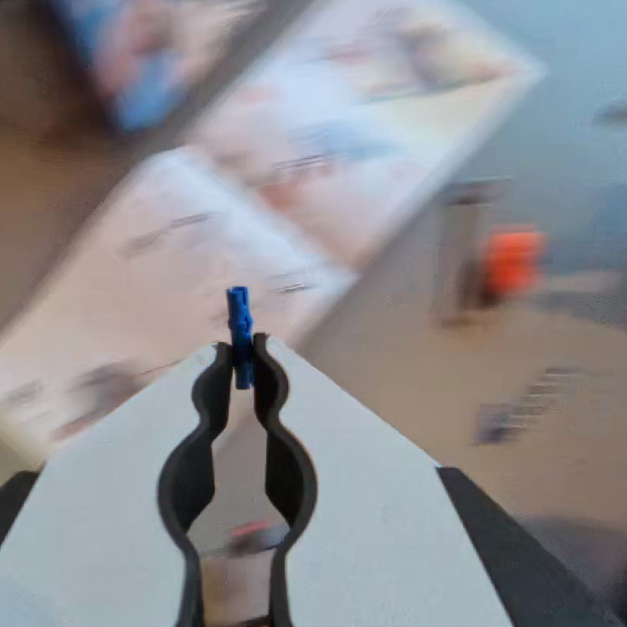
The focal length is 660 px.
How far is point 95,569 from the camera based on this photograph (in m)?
0.074

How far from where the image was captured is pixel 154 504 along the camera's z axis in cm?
8.5

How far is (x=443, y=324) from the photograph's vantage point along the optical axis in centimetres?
38.5

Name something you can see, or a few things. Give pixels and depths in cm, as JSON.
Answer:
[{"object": "open instruction booklet", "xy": [226, 215], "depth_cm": 36.5}, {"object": "small blue pin", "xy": [240, 318], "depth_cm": 14.7}]

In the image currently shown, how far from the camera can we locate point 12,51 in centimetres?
39.5

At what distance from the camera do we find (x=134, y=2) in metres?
0.333

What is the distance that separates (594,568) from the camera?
35.2cm
